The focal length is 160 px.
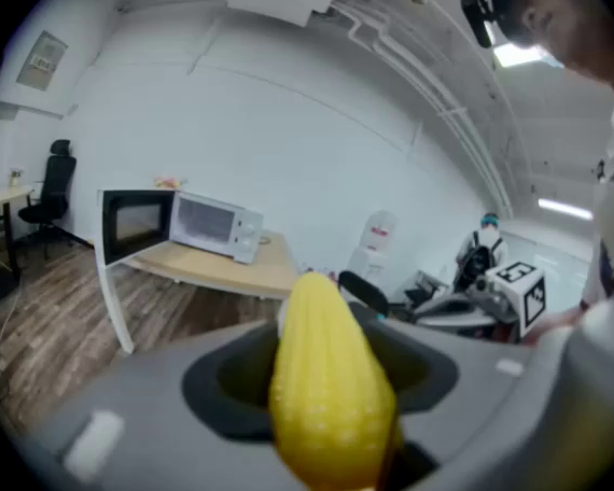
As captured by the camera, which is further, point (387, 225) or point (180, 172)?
point (387, 225)

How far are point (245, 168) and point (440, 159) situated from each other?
2630 millimetres

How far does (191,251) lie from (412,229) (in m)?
2.41

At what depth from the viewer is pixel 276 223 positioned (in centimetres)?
153.1

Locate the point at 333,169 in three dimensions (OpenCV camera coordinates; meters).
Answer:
(0.255, -0.758, 1.506)

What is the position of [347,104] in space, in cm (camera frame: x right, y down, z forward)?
(39.3, -146.5, 132.8)

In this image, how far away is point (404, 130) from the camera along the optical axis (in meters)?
1.54

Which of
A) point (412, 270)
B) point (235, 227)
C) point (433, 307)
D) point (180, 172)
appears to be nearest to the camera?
point (433, 307)

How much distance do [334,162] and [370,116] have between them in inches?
28.18

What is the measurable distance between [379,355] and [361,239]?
6.014 ft

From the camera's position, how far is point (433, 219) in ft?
6.77

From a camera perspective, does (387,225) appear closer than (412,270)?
Yes

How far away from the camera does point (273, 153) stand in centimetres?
133.4

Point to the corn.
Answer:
[325, 387]

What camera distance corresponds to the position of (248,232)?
67.1cm

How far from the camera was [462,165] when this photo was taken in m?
1.93

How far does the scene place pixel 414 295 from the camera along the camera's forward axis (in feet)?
6.37

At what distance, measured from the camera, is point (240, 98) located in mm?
1107
